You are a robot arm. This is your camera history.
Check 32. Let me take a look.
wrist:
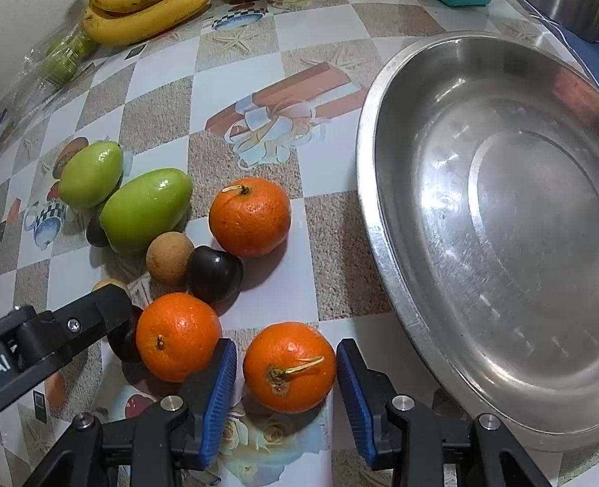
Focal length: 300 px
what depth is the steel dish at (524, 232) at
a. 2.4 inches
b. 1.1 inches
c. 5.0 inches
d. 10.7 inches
c
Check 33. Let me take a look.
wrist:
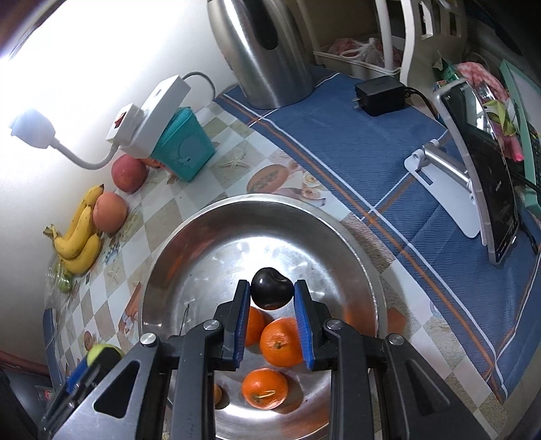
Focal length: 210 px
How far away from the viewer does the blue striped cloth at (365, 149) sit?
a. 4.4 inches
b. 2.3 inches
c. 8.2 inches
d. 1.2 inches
c
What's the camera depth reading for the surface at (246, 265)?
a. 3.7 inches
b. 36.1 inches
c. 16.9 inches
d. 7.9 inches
d
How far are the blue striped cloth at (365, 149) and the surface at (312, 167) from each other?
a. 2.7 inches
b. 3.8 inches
a
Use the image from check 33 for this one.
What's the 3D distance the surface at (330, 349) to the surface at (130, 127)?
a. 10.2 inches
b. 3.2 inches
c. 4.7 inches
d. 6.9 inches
a
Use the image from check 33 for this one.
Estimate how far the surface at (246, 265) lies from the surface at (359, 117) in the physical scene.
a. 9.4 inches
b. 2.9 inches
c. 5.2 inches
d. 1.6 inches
a
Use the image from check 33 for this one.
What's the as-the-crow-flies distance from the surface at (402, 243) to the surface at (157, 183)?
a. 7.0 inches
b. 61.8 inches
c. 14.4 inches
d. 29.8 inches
c
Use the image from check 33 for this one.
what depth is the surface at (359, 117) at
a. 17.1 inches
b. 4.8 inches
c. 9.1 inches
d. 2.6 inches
c
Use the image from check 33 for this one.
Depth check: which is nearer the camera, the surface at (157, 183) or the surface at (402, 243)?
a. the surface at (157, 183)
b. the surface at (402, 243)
b
